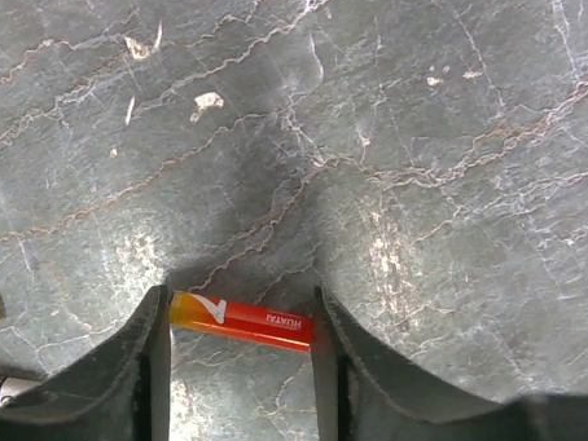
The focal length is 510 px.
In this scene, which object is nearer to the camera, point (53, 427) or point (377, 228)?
point (53, 427)

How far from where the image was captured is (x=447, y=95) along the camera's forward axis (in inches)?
5.85

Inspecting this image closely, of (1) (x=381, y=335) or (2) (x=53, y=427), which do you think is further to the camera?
(1) (x=381, y=335)

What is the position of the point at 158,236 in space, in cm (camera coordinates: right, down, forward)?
(-4.1, 0.5, 15.0)

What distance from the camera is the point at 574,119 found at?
15.0 cm

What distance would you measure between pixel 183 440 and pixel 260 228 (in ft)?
0.240

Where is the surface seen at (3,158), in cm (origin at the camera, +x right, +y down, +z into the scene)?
(-8.8, -1.9, 14.6)

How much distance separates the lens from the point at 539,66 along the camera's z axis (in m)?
0.149

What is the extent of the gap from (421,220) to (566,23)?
0.066 m

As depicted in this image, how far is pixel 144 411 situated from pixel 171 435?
28 millimetres

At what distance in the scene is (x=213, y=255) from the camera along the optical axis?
15.1 cm

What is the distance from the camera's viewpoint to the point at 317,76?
0.482 feet

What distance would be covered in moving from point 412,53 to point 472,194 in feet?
0.144

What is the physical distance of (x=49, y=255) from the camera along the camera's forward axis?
15.0cm

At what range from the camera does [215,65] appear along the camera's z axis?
146mm

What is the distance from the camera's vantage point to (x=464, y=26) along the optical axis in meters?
0.147

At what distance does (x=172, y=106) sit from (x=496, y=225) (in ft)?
0.331

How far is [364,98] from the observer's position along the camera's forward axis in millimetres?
148

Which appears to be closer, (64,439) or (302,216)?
(64,439)

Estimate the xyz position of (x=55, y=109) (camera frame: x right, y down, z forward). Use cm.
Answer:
(-7.1, -3.3, 14.5)
